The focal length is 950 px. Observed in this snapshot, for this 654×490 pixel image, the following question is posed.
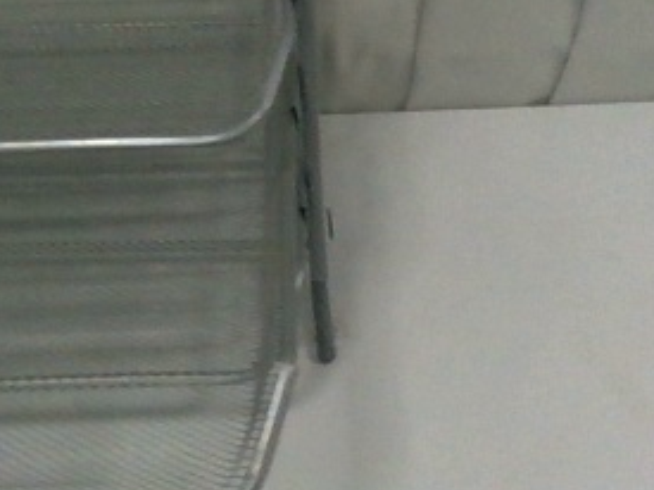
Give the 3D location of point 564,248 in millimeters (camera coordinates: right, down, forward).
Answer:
(149, 2, 608)

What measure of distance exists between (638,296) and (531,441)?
0.14 metres

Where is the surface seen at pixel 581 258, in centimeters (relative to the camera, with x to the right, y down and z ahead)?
(15.7, 0.7, 59.9)

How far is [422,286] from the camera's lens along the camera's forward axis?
57.2 cm

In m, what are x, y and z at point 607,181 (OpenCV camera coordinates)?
(0.194, -0.045, 0.672)

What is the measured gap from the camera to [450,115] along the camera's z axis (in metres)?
0.76

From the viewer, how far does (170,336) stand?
52.2 cm

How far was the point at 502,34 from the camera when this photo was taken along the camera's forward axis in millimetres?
714

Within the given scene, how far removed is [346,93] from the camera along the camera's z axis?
73.9 centimetres

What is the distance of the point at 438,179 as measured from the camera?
674 mm

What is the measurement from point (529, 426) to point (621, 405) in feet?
0.17

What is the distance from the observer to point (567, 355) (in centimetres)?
52.4

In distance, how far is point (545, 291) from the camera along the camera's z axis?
1.872ft

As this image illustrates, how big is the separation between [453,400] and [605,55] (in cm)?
36.4

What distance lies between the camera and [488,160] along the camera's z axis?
0.70 m
